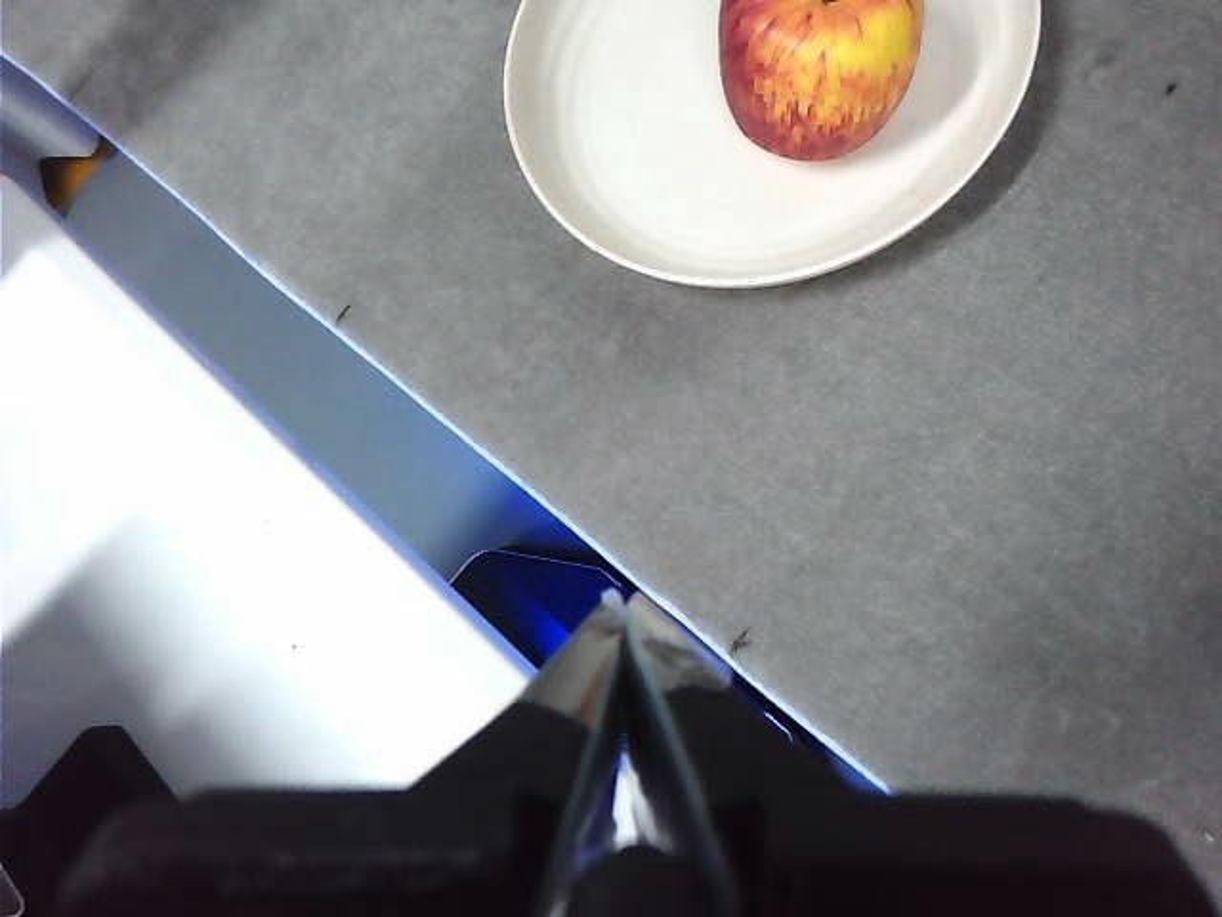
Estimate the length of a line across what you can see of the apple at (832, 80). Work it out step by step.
Physical span ≈ 6.3 cm
Edges: (722, 80), (911, 80)
Span in pixels = 911 − 722 = 189 px
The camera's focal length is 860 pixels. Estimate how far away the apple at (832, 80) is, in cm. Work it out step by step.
Distance = focal length × physical span / span in pixels = 860 × 6.3 / 189 = 28.7 cm
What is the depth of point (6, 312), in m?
0.451
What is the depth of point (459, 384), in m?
0.354
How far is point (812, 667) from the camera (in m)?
0.293
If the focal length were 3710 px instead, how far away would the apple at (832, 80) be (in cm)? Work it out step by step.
Distance = focal length × physical span / span in pixels = 3710 × 6.3 / 189 = 123.7 cm
